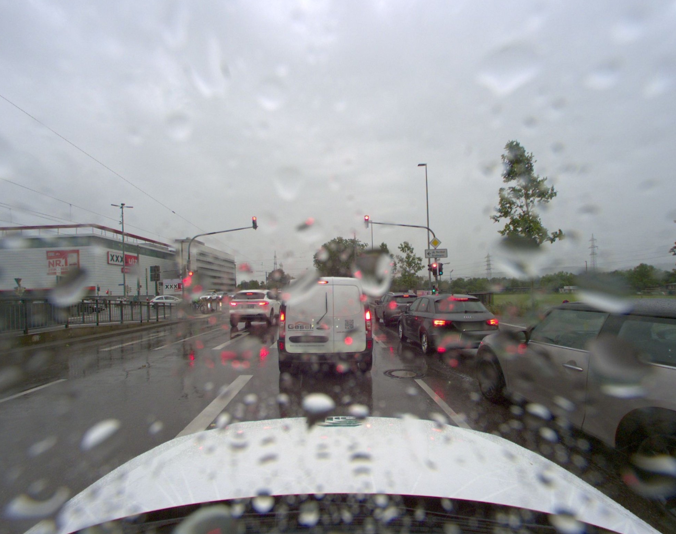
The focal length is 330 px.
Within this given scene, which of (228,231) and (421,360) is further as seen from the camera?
(228,231)

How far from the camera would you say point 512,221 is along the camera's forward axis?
56.9 ft

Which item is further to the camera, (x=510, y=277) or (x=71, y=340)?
(x=510, y=277)

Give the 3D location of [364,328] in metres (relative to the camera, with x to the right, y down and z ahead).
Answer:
(0.46, 1.08, 5.89)

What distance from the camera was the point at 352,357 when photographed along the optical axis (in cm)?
582

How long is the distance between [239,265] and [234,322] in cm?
241

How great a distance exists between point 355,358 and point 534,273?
14.4 meters

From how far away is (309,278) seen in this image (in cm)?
600

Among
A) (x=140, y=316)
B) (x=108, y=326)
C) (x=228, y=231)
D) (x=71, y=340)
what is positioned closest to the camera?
(x=71, y=340)

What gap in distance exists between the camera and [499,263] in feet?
72.7

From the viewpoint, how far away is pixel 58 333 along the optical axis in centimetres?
990

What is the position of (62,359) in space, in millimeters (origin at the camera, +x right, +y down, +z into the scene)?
(-8578, 2841, 10028)

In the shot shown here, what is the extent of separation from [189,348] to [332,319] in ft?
65.6

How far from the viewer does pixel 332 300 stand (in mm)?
5851

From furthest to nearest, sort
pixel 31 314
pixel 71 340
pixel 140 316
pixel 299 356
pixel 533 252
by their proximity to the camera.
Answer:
pixel 533 252 > pixel 140 316 > pixel 71 340 > pixel 31 314 > pixel 299 356

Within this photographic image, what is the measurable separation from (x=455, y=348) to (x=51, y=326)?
1146cm

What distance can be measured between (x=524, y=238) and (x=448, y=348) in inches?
501

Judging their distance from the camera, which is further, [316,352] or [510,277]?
[510,277]

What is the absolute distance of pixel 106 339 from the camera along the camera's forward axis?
11.1 m

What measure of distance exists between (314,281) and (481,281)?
19.3 m

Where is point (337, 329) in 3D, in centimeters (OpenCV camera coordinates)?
(-1, 109, 581)

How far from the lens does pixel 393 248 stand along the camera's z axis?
24.0 meters

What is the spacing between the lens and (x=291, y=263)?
5.89 m
